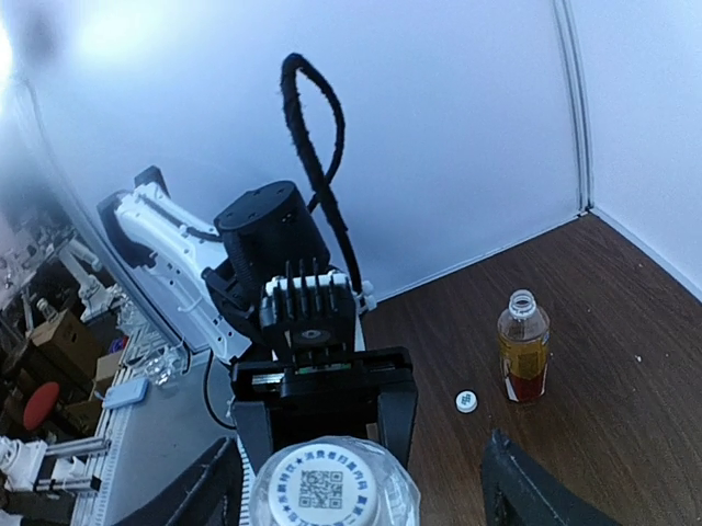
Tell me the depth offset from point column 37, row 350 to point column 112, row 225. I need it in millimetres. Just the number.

-1535

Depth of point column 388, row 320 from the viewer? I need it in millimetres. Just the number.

698

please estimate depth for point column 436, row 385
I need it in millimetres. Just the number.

548

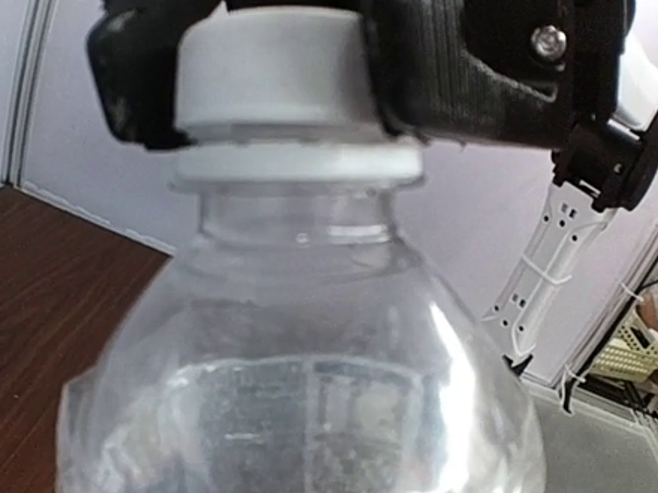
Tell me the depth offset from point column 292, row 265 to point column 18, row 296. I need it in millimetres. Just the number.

444

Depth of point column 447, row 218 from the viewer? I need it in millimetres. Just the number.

739

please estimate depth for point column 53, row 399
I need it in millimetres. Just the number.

409

